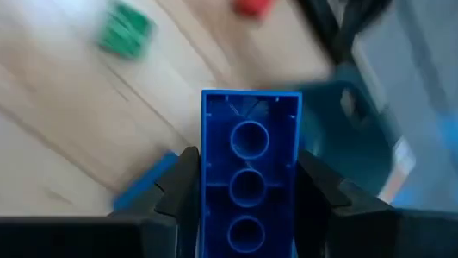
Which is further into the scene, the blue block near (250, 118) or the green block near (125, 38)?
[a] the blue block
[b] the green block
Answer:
[b] the green block
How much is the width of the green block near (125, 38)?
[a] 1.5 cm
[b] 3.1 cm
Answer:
[b] 3.1 cm
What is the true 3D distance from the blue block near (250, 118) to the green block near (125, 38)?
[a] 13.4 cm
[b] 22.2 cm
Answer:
[a] 13.4 cm
